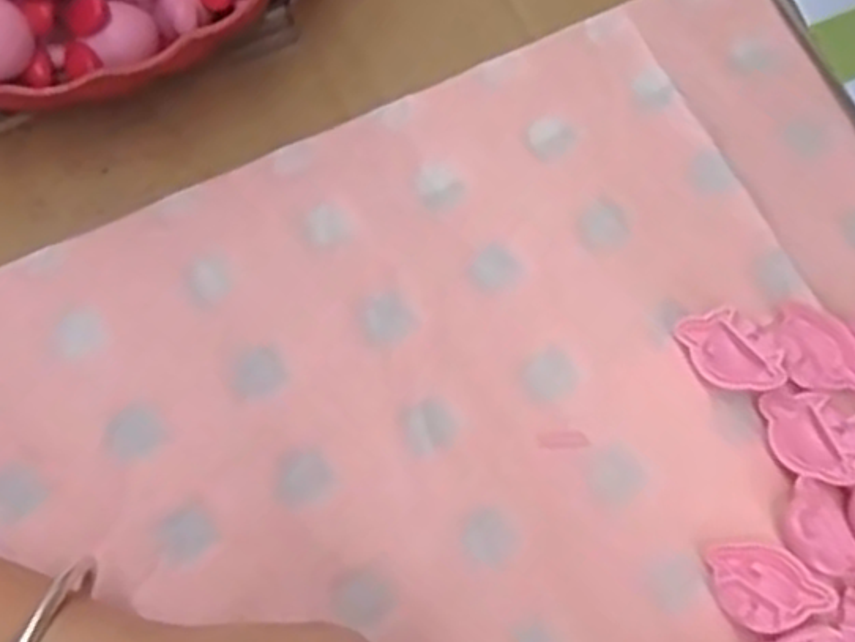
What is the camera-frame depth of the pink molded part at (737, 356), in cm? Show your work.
Opposite edges: (682, 349), (782, 349)
Real span parallel to the image plane: about 3.4 cm
Span in the image = 782 - 682 = 100 px
Focal length: about 1030 px
Distance from the camera = focal length * real span / span in the image = 1030 * 3.4 / 100 = 35.0 cm
